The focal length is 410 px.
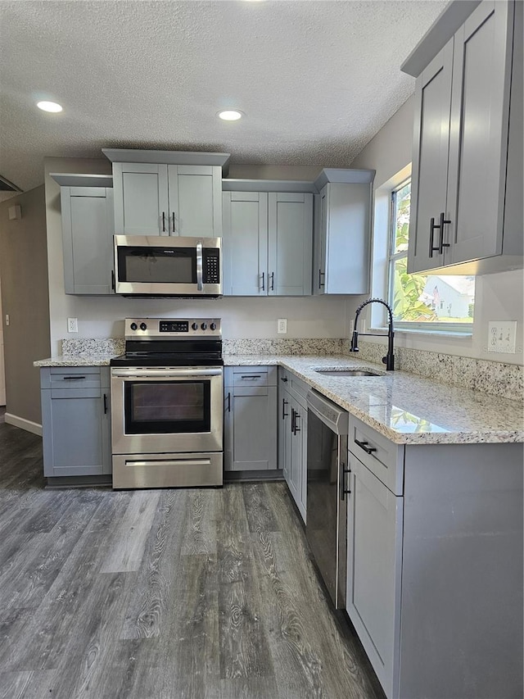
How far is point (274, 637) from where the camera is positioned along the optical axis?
61.3 inches

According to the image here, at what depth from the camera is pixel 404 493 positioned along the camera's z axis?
113cm

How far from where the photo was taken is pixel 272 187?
314 cm

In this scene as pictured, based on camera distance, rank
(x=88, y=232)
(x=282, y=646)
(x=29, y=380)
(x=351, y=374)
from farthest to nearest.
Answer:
(x=29, y=380), (x=88, y=232), (x=351, y=374), (x=282, y=646)

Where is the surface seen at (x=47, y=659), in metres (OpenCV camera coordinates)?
(-0.77, 1.11, 1.46)

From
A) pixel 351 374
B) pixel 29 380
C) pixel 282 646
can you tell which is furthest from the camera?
pixel 29 380

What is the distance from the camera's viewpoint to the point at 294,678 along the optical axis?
139cm

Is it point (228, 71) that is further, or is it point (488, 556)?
point (228, 71)

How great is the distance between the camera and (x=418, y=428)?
1.14 metres

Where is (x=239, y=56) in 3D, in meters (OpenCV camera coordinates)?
(-0.11, -1.40, 1.94)

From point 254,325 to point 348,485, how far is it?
7.08 feet

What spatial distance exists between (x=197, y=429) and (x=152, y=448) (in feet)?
1.14

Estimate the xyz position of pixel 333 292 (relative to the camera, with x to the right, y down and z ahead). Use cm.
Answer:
(53, -42, 303)

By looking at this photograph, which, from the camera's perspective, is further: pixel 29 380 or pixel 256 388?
pixel 29 380

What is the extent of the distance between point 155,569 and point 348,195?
105 inches

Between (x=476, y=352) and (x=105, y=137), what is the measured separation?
2746 mm

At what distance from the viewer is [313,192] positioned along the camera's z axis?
3.19 metres

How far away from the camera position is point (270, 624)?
162 centimetres

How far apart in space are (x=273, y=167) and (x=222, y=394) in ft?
6.49

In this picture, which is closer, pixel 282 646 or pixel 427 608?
pixel 427 608

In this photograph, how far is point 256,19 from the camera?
169 cm

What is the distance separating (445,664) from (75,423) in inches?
102

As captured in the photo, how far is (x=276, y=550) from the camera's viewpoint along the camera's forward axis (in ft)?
7.02
